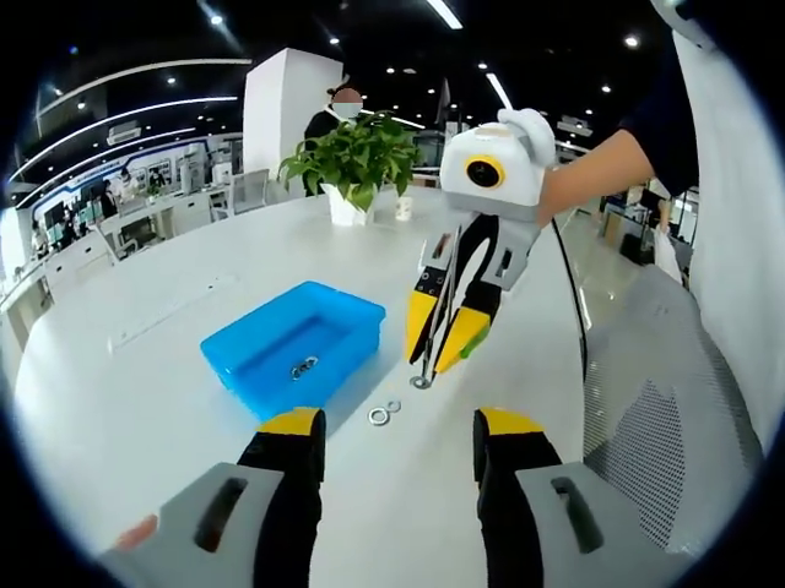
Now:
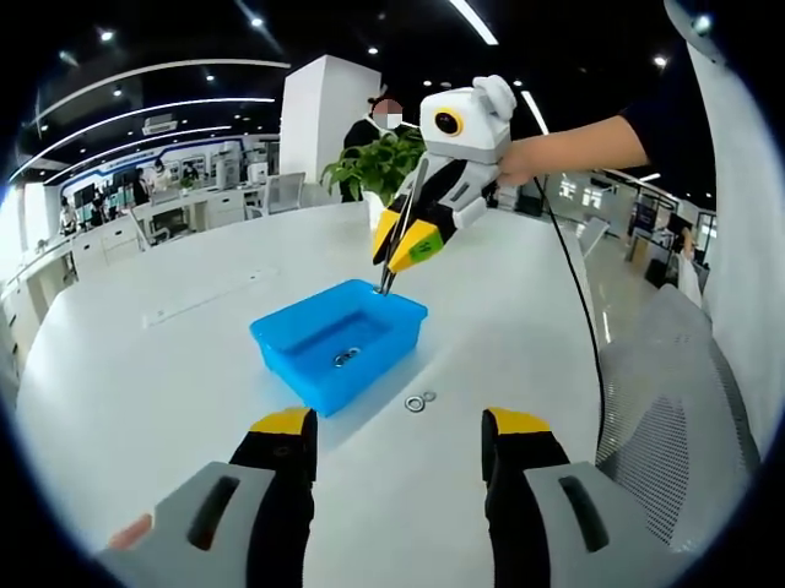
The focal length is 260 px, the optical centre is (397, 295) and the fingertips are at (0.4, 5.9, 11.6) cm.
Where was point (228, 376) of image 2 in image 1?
[188, 398]
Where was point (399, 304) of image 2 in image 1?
[356, 305]
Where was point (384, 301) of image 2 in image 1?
[341, 303]
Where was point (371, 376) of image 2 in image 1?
[330, 387]
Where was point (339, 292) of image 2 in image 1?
[293, 297]
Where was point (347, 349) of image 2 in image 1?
[304, 359]
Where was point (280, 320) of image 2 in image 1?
[230, 335]
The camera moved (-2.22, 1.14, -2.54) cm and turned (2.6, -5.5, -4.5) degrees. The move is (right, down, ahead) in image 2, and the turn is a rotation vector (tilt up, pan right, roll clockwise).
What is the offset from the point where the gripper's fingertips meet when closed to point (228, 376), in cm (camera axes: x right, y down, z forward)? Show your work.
In image 1: (188, 398)
Lens distortion: too large to triangulate
Estimated depth ≈ 23.4 cm
Right of the camera ≈ -18.8 cm
Down from the camera ≈ 9.0 cm
Offset = (right, down, depth) - fingertips = (-18.8, 9.0, 23.4) - (0.4, 5.9, 11.6) = (-19.2, 3.1, 11.8) cm
Would closing now pinch that exact spot? no
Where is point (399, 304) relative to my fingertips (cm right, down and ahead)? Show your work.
In image 1: (356, 305)
Lens distortion: small
With the camera's turn undone = (356, 305) rotated by (-2.6, 5.5, 4.5) degrees = (380, 314)
Parallax in x = 380 - 399 = -19 px
Pixels from centre = 380 - 397 = -17 px
Depth = (focal length * move right - pixels from centre * move ahead) / parallax = (260 * (-2.22) - (-17) * (-2.54)) / (-19) = (-577.2 - 43.18) / (-19) = -620.38 / (-19) = 32.7 cm
Right of the camera = (x - centre x) * depth / focal length = (399 - 397) * 32.7 / 260 = 0.3 cm
Down from the camera = (y - centre y) * depth / focal length = (304 - 295) * 32.7 / 260 = 1.1 cm
Offset = (right, down, depth) - fingertips = (0.3, 1.1, 32.7) - (0.4, 5.9, 11.6) = (-0.1, -4.8, 21.1) cm
Would closing now pinch that exact spot? no
